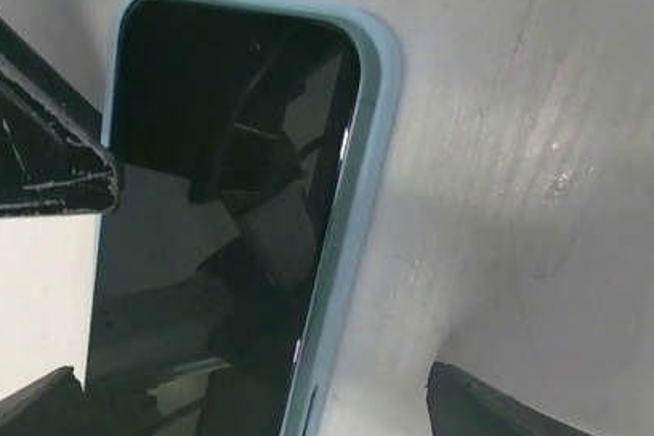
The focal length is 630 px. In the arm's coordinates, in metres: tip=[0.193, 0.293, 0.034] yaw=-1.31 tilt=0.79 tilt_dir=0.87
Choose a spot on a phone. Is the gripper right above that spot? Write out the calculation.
Phone: pixel (250, 101)
Spot straight below the gripper: (273, 369)
Offset right in the image ≈ -0.006 m
Offset up in the image ≈ 0.065 m
Image right, in the arm's axes = (cos(yaw), sin(yaw)) = (cos(-1.31), sin(-1.31)) = (0.258, -0.966)
Image up, in the arm's axes = (-sin(yaw), cos(yaw)) = (0.966, 0.258)
Move = offset right × image right + offset up × image up = -0.006 × (0.258, -0.966) + 0.065 × (0.966, 0.258) = (0.061, 0.023) m
Target = tip + move = (0.193, 0.293) + (0.061, 0.023) = (0.254, 0.316) m
Distance to move = √(0.061² + 0.023²) = 0.065 m
Lined up (within 0.02 m)? 0.065 ≥ 0.02, so no
